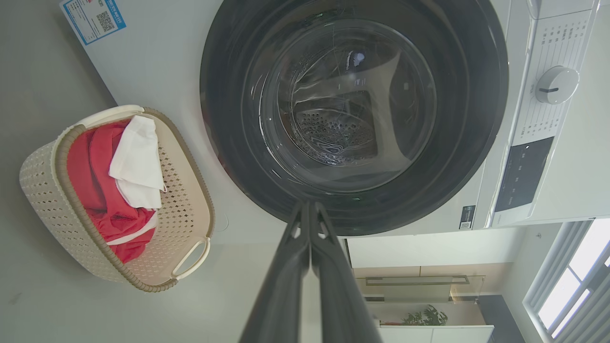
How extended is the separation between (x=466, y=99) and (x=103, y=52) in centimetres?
58.2

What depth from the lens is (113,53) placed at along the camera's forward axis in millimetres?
377

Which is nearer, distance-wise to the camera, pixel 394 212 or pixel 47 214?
pixel 47 214

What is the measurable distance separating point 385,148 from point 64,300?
1.894 feet

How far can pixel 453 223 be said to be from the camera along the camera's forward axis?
450mm

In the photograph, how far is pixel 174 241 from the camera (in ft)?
1.50

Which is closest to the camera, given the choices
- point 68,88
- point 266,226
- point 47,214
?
point 47,214

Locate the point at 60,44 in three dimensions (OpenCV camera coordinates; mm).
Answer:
(-418, -214, 371)

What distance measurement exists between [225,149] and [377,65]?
0.936ft

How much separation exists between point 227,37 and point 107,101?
0.31 metres

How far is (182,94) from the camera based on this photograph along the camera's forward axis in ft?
1.31

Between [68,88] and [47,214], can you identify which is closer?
[47,214]

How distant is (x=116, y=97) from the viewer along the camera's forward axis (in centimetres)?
42.1

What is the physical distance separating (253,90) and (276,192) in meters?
0.18

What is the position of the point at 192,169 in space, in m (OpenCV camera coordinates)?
(-0.224, 0.003, 0.464)

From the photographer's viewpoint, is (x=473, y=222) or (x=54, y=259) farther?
(x=473, y=222)

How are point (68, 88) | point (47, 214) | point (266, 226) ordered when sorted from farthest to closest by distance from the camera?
1. point (266, 226)
2. point (68, 88)
3. point (47, 214)

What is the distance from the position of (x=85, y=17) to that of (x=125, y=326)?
1.794 feet

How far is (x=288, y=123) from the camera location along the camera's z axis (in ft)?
1.45

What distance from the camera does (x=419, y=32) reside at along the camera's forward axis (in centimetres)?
31.5

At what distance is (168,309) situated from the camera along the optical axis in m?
0.52

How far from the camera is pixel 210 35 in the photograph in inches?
12.49

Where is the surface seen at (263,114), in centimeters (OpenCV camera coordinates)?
(-7.3, -9.5, 41.5)
